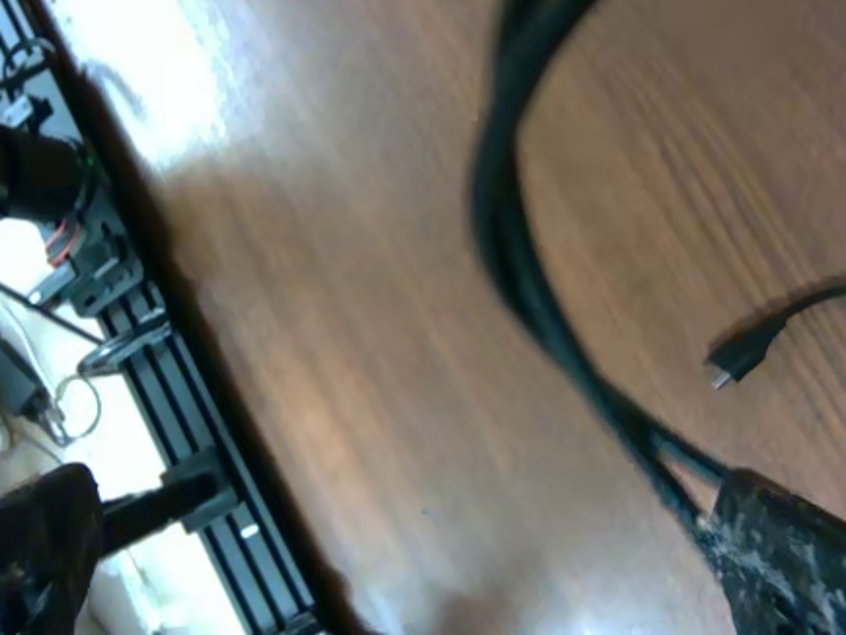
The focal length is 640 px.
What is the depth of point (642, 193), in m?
0.373
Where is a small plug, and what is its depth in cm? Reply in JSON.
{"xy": [737, 353], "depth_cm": 35.4}
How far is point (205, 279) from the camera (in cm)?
46.3
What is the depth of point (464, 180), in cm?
40.5
